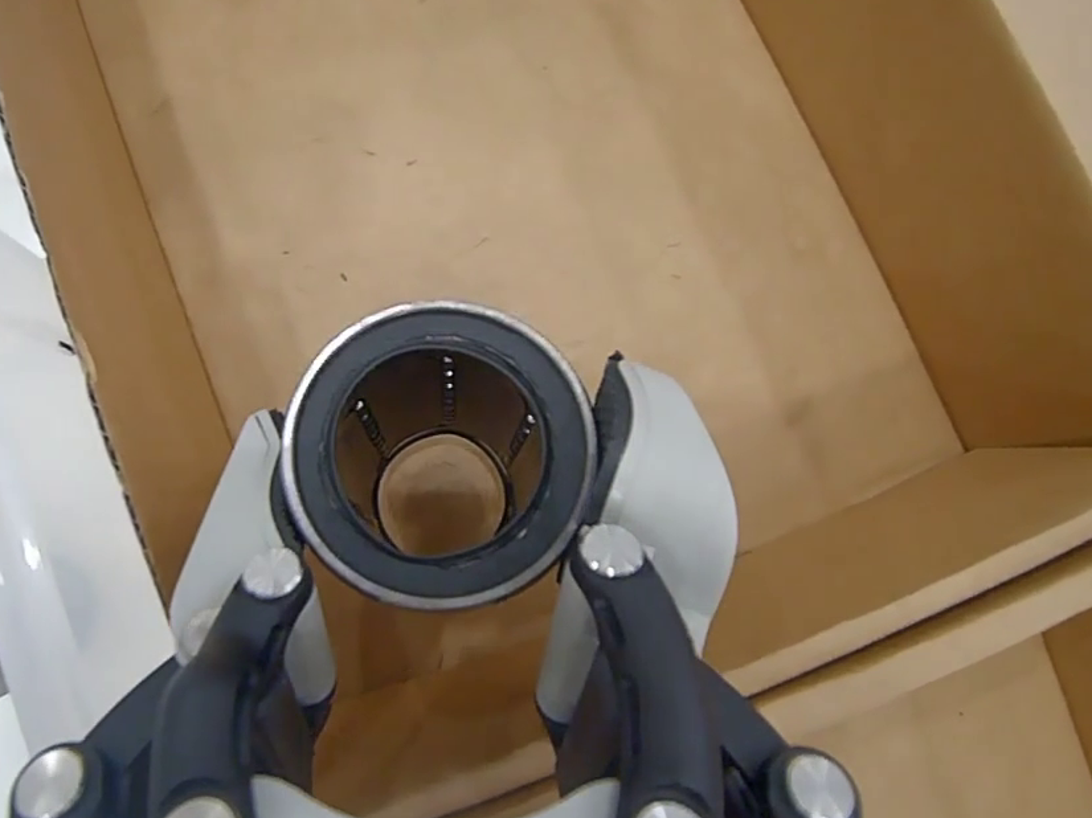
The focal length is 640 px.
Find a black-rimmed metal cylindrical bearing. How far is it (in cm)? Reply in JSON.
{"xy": [417, 518], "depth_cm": 18.5}
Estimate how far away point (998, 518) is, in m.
0.128
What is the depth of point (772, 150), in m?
0.189
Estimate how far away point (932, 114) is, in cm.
14.8
